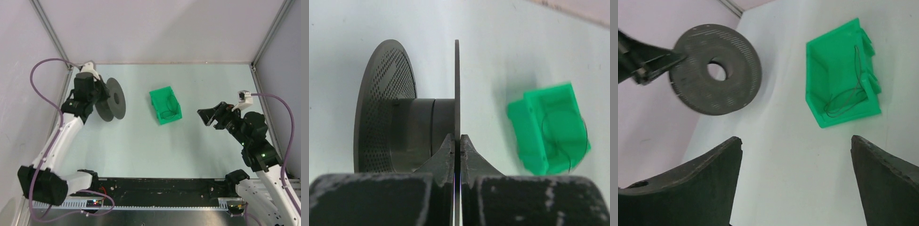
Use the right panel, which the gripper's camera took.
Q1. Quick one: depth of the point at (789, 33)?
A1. 67.6 cm.

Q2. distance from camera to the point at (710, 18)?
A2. 93.5 cm, roughly.

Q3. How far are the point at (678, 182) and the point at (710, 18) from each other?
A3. Roughly 96.0 cm.

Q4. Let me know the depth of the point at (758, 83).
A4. Close to 57.9 cm.

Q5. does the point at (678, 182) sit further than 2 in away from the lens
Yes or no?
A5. Yes

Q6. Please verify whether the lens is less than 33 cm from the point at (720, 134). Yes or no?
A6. No

